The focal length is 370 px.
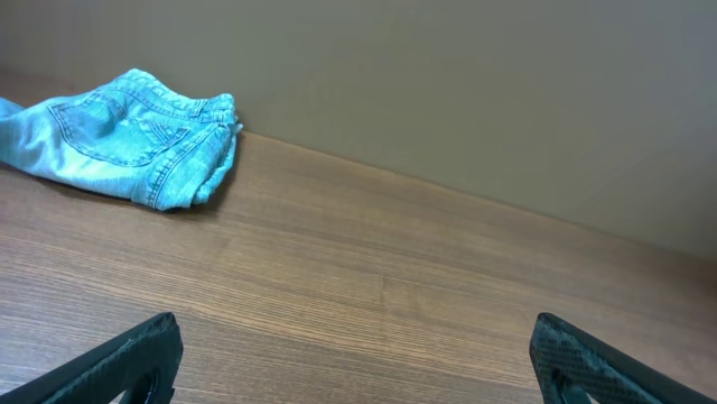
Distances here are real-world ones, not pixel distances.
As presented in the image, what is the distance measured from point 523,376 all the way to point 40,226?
44.9cm

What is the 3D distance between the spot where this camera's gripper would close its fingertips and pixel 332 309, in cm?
24.6

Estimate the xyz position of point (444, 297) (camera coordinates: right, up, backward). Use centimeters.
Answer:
(9.0, -10.2, -39.1)

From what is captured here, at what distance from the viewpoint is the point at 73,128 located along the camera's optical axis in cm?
37.8

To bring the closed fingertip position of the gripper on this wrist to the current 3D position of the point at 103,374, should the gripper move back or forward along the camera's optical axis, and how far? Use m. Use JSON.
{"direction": "back", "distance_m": 0.028}

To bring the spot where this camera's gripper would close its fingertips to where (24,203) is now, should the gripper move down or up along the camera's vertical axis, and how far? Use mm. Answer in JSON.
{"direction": "up", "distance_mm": 33}

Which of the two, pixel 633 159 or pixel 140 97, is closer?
pixel 140 97

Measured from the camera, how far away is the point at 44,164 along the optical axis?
34.5 cm

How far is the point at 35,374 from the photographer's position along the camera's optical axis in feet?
0.715

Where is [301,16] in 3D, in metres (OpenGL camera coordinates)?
(-0.080, 0.255, -0.495)

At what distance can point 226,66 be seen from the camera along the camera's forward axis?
0.532 m

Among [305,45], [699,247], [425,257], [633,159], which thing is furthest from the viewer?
[699,247]

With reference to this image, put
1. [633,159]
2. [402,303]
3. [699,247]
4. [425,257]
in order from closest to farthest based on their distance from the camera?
1. [402,303]
2. [425,257]
3. [633,159]
4. [699,247]

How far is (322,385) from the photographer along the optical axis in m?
0.267

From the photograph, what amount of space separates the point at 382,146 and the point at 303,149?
12.9cm

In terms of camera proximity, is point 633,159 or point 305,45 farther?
point 633,159

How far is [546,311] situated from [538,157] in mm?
277

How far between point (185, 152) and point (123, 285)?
0.170 m

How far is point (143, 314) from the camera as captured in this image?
271mm

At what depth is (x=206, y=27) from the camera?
1.654 ft

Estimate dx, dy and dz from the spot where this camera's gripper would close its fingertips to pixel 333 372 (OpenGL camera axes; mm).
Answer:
(-20, -96, -184)

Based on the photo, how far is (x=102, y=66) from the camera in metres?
0.536

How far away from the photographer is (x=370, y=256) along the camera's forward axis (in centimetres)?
41.5

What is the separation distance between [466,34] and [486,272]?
32.4cm

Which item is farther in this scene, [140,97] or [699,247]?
[699,247]

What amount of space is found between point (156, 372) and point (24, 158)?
1.282 feet

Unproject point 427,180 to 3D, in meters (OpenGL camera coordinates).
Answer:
(0.116, 0.039, -0.627)
